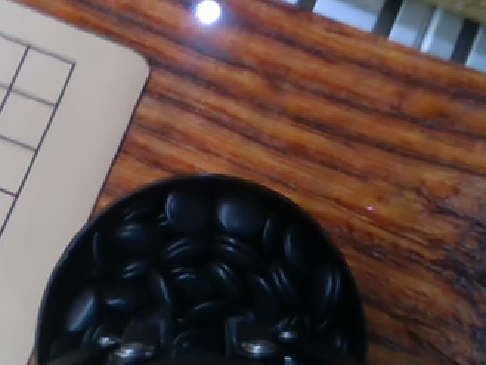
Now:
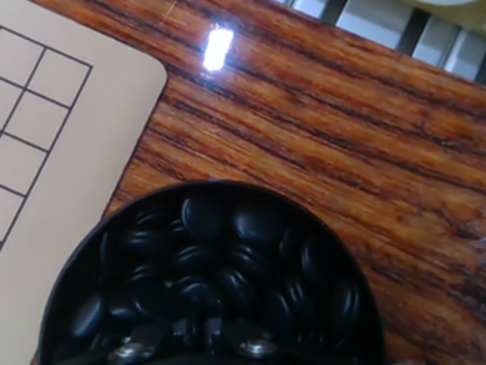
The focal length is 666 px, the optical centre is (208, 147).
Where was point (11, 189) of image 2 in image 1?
[2, 189]
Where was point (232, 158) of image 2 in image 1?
[216, 148]
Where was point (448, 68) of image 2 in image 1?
[424, 48]
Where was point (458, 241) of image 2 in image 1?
[437, 218]
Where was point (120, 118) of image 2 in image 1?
[105, 114]
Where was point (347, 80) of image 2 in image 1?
[326, 65]
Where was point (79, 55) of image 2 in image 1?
[61, 53]
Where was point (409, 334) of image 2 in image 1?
[392, 309]
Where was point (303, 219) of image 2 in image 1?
[284, 208]
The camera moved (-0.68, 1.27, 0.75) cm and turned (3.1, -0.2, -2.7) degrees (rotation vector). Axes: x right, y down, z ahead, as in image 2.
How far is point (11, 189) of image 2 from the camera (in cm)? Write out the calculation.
Match in image 1: (2, 189)
Lens distortion: small
Without the rotation = (2, 189) rotated by (-3.1, 0.2, 2.7) degrees = (1, 216)
Parallax in y = 216 - 189 = 27 px
Pixels from centre = 216 - 147 = 69 px
Depth = (focal length * move down - pixels from centre * move ahead) / parallax = (666 * 1.27 - 69 * 0.75) / 27 = (845.82 - 51.75) / 27 = 794.07 / 27 = 29.4 cm
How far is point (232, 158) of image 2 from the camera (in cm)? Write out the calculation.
Match in image 1: (216, 148)
Lens distortion: small
Without the rotation = (216, 148) rotated by (-3.1, 0.2, 2.7) degrees = (217, 184)
Parallax in y = 184 - 158 = 26 px
Pixels from centre = 184 - 147 = 37 px
Depth = (focal length * move down - pixels from centre * move ahead) / parallax = (666 * 1.27 - 37 * 0.75) / 26 = (845.82 - 27.75) / 26 = 818.07 / 26 = 31.5 cm
